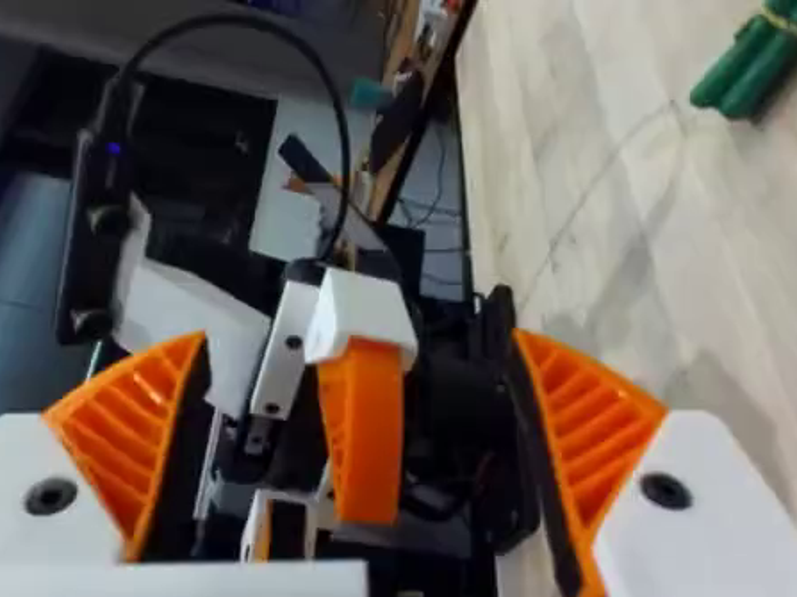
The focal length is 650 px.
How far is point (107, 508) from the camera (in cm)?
11.6
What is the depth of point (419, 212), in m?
2.480
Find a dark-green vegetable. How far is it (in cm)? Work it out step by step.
Location: (762, 52)
Edge pixels: (736, 32), (789, 74)
Apparent span = √((789 - 736)² + (74 - 32)²) = 68 px
Physical span ≈ 2.8 cm
Distance from the camera = focal length × physical span / apparent span = 650 × 2.8 / 68 = 26.8 cm
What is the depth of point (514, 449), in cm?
44.3
